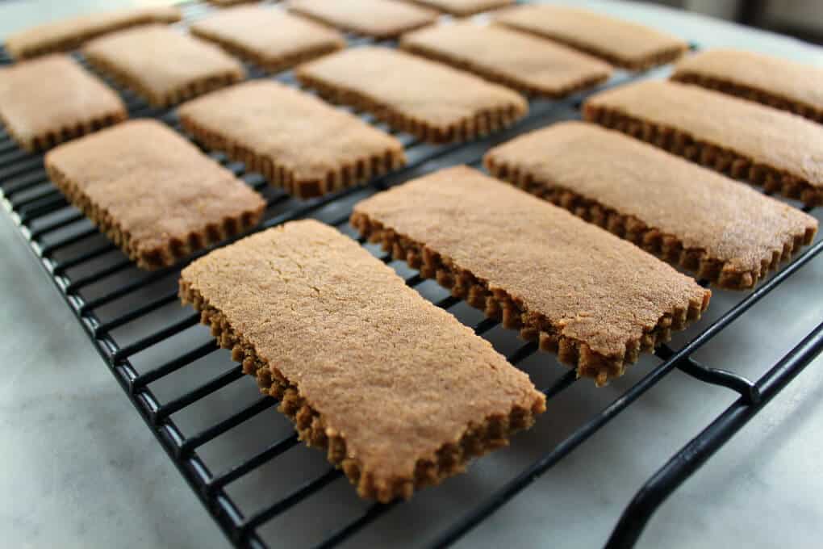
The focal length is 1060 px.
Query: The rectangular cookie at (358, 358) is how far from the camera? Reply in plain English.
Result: The camera is 199 mm from the rectangular cookie at (358, 358).
